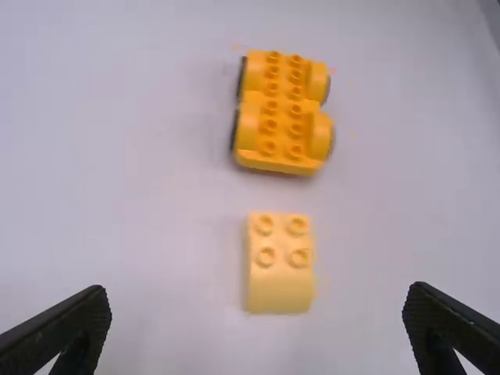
(1) Ignore everything else; how wide is the pale yellow studded block located at (280, 264)?
Solution: 3.2 centimeters, roughly.
(2) How long is it, the pale yellow studded block located at (280, 264)?
Solution: I'd say 4.9 centimeters.
